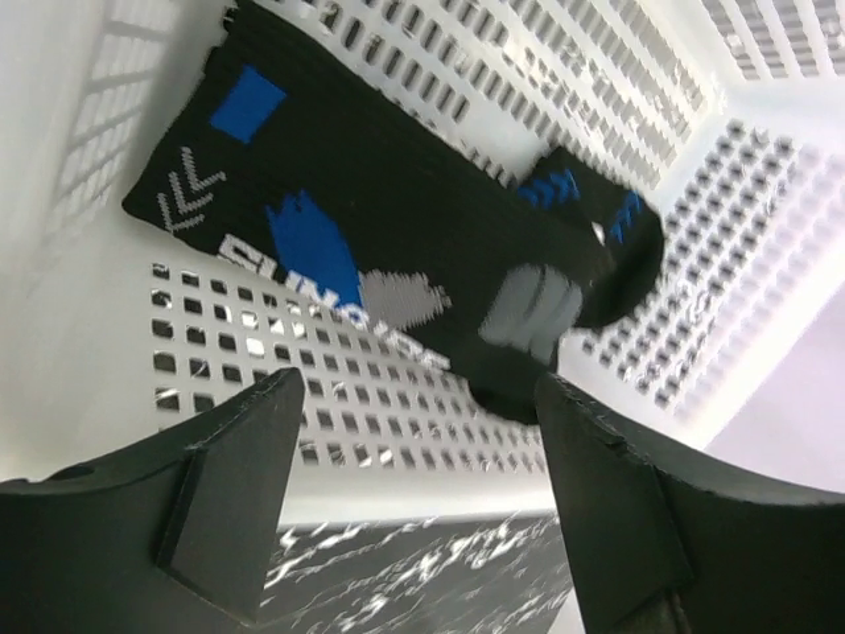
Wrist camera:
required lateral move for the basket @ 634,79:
right
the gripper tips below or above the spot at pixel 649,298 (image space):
below
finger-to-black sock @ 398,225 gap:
7.0 centimetres
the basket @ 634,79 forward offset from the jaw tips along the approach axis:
18.8 centimetres
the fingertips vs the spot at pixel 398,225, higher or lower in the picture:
lower
